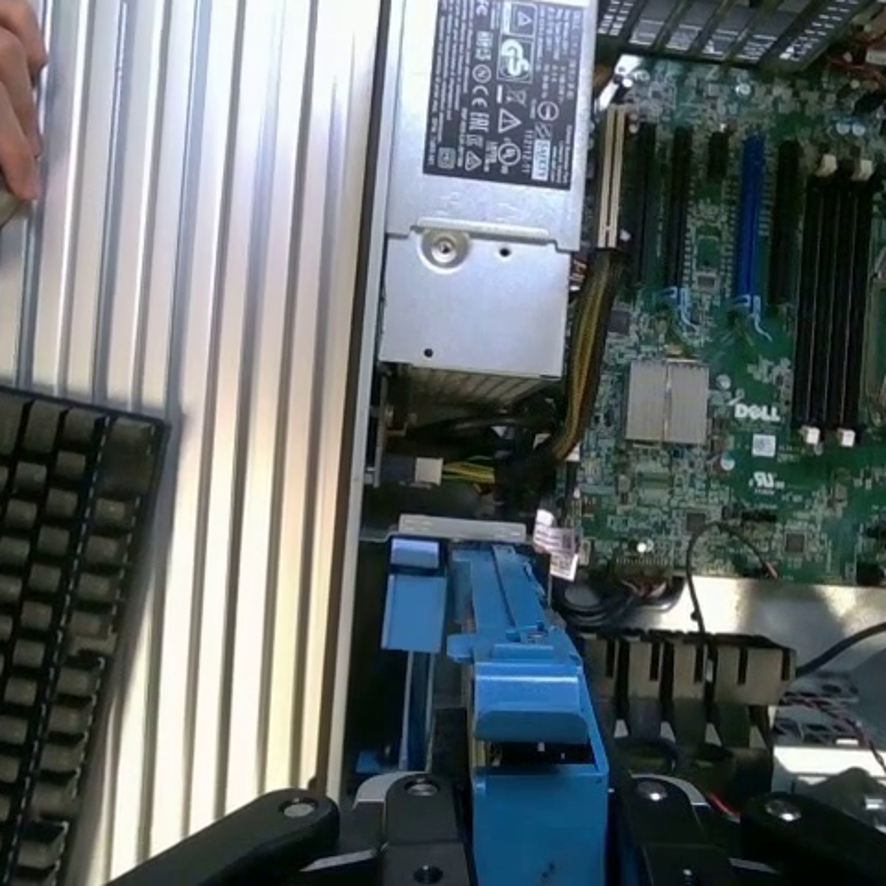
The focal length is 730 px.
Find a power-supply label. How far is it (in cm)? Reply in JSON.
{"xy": [504, 91], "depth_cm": 24.2}
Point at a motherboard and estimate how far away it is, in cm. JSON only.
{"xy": [827, 349], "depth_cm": 39.8}
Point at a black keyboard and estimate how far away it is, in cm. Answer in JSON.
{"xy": [11, 536], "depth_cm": 35.6}
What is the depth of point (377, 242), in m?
0.235
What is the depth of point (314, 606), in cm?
40.0
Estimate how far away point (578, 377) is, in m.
0.314
